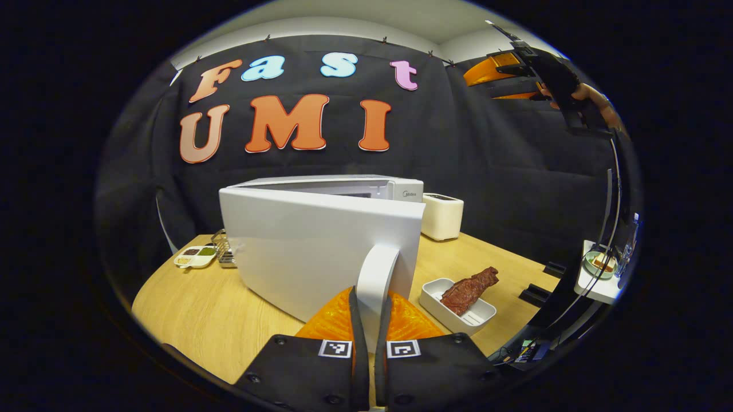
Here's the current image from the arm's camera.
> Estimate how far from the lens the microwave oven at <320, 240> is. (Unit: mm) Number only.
165
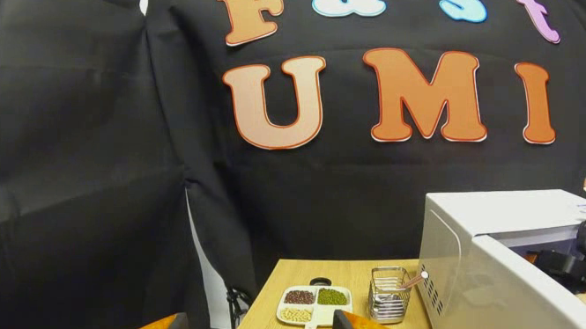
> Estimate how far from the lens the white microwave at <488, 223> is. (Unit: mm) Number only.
367
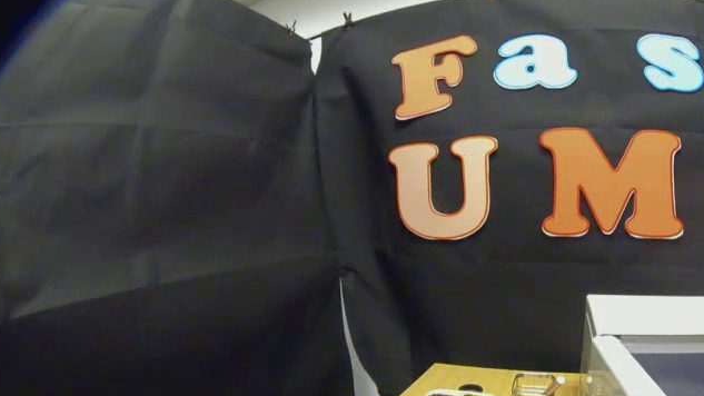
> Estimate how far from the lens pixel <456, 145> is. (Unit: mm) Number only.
967
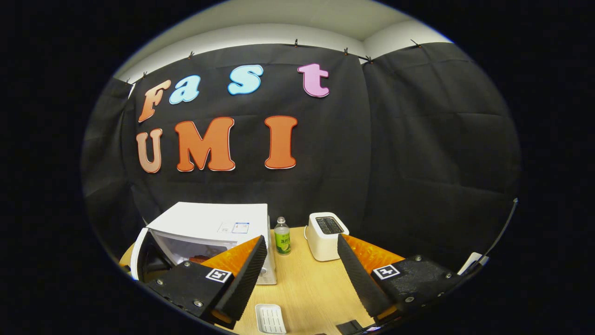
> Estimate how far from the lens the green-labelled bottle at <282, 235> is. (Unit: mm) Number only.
509
